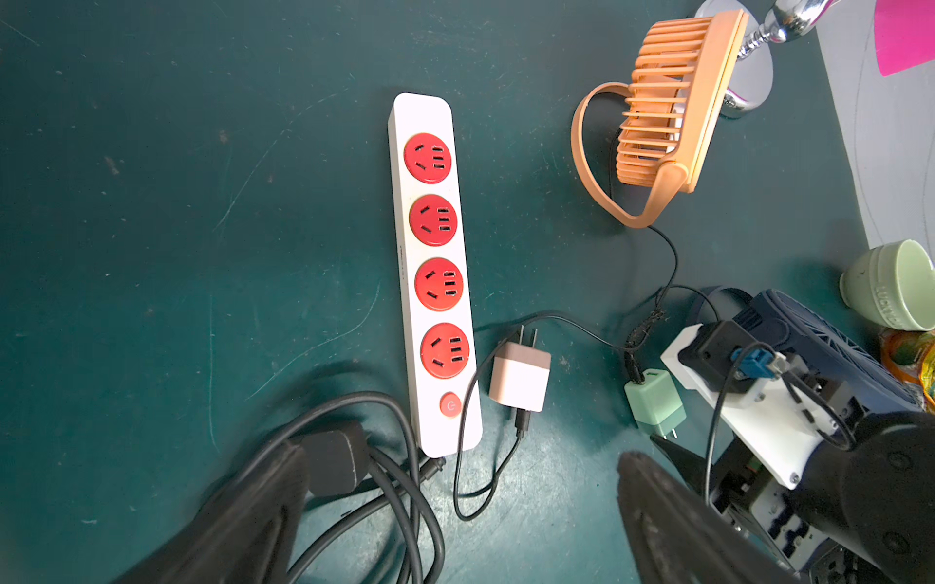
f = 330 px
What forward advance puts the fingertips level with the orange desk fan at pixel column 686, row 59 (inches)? ~8.5 inches
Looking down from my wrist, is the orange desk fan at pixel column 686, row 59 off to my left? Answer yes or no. no
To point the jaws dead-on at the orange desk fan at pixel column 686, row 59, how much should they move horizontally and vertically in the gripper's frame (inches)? right by 6.4 inches; up by 4.6 inches
